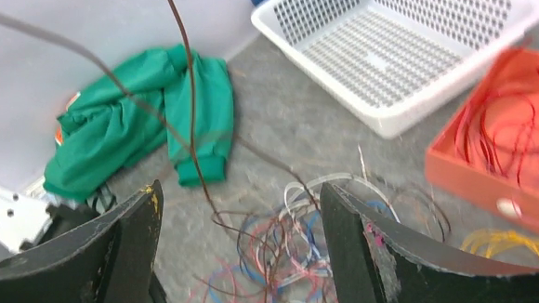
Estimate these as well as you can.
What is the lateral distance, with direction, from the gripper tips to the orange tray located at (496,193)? 26.0 centimeters to the right.
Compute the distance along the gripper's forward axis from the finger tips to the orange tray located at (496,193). Around 11.8 centimeters.
